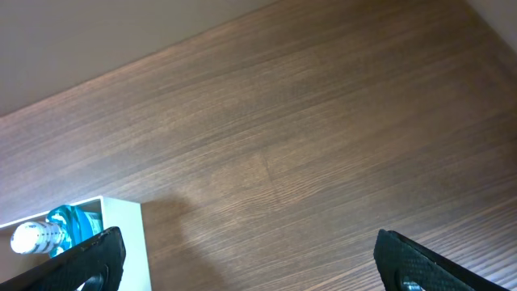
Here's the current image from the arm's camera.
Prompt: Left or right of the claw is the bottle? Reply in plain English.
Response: Hmm, left.

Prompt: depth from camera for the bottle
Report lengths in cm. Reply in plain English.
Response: Roughly 31.1 centimeters.

